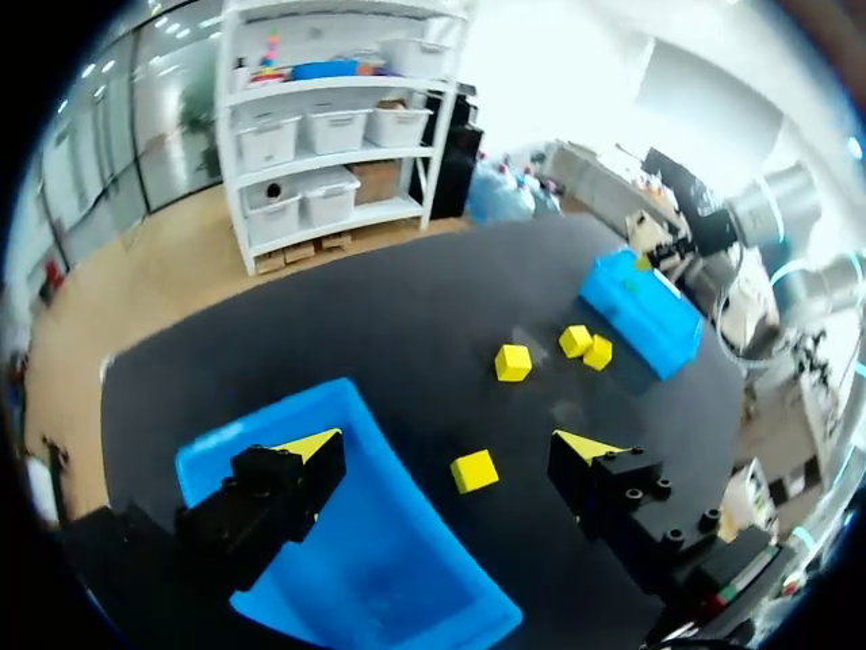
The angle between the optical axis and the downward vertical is 41 degrees.
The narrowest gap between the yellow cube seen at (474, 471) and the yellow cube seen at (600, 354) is 7.9 in.
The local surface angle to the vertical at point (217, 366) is 90 degrees.
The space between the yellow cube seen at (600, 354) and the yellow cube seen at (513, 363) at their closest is 3.8 in.
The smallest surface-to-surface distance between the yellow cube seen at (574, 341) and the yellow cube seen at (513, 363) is 2.9 in.
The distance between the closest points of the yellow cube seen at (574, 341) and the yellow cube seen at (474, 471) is 7.4 in.
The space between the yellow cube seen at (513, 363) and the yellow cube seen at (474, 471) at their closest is 3.7 in.
